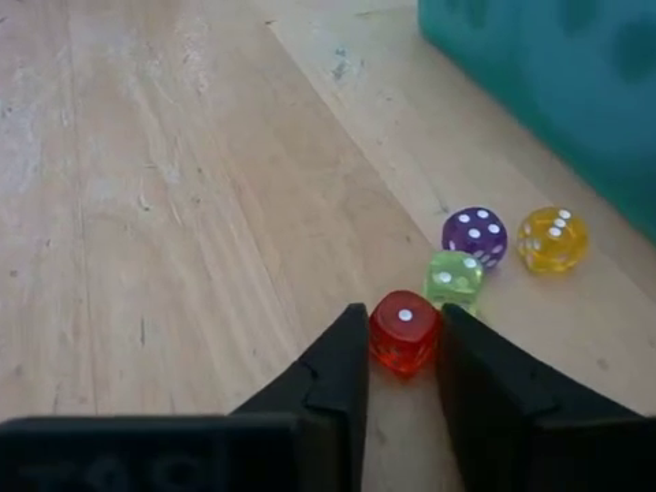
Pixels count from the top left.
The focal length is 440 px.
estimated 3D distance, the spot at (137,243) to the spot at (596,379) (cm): 12.0
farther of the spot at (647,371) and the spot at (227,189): spot at (227,189)
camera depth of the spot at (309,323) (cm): 10.7
